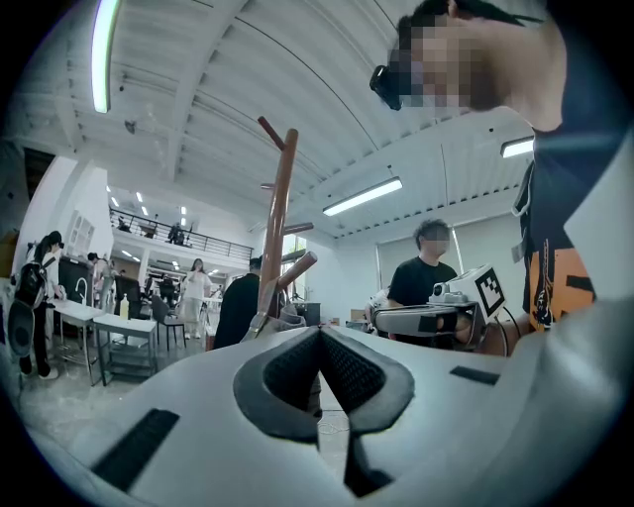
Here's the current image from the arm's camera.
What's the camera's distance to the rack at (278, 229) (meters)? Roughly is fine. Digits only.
0.3
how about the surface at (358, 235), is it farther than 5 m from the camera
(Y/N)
N
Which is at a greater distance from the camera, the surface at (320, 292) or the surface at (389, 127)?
surface at (320, 292)
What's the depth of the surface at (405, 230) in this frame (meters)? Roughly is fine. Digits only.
3.1
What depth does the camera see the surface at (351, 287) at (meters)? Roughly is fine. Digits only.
3.9
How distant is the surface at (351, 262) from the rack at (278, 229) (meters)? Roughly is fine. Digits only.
3.9
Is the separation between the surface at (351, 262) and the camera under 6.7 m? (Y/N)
Y
